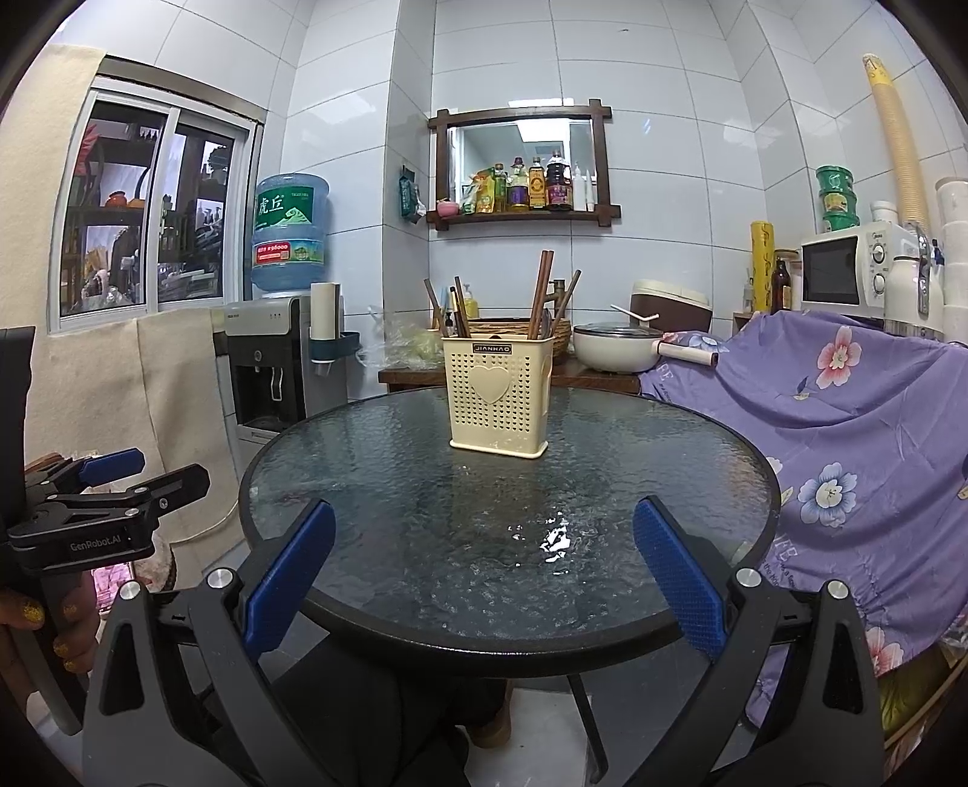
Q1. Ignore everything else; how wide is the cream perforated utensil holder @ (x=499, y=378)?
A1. Measured across, the cream perforated utensil holder @ (x=499, y=378) comes to 13.5 cm.

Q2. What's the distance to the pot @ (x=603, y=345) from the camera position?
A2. The camera is separated from the pot @ (x=603, y=345) by 99.4 cm.

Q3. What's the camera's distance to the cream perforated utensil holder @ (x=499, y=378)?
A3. Measured from the camera, the cream perforated utensil holder @ (x=499, y=378) is 47.3 cm away.

